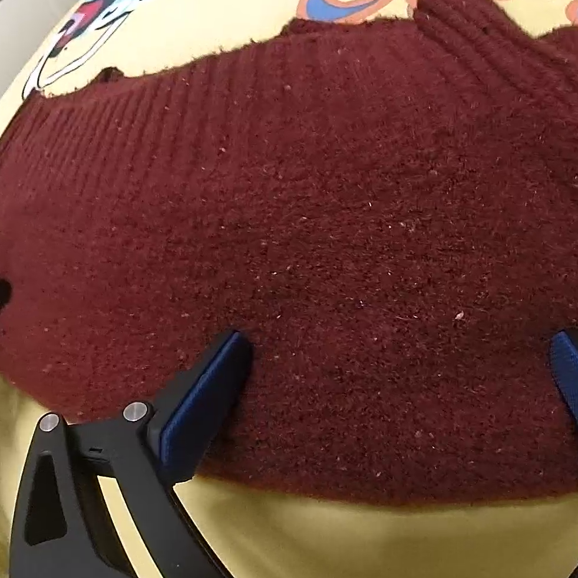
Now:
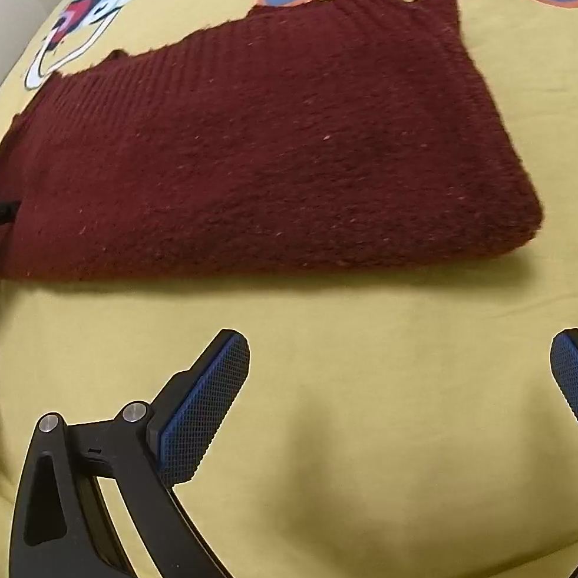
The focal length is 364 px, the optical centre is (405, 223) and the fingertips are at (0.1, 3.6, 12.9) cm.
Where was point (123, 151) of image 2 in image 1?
[93, 242]
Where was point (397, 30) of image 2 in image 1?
[541, 92]
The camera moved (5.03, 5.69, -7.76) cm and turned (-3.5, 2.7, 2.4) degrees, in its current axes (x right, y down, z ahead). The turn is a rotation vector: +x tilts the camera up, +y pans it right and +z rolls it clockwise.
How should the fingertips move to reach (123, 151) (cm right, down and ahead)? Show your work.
In image 1: (93, 242)
Lens distortion: too large to triangulate
Estimated depth ≈ 19.9 cm
Right of the camera ≈ -20.2 cm
Down from the camera ≈ -5.1 cm
Offset = (right, down, depth) - fingertips = (-20.2, -5.1, 19.9) - (0.1, 3.6, 12.9) = (-20.3, -8.7, 7.0) cm
Would closing now pinch that exact spot? no
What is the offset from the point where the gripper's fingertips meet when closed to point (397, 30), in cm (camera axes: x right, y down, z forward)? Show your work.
In image 1: (541, 92)
Lens distortion: noticeable, but triangulation still works here
Without the rotation = (541, 92) rotated by (3.5, -2.7, -2.4) degrees = (519, 63)
Parallax in x = 519 - 397 = 122 px
Pixels from centre = 519 - 405 = 114 px
Depth = (focal length · move right - pixels from centre · move ahead) / parallax = (364 · 5.03 - 114 · (-7.76)) / 122 = (1830.92 - (-884.64)) / 122 = 2715.56 / 122 = 22.3 cm
Right of the camera ≈ -0.5 cm
Down from the camera ≈ -13.1 cm
Offset = (right, down, depth) - fingertips = (-0.5, -13.1, 22.3) - (0.1, 3.6, 12.9) = (-0.6, -16.7, 9.4) cm
Would closing now pinch that exact spot? no
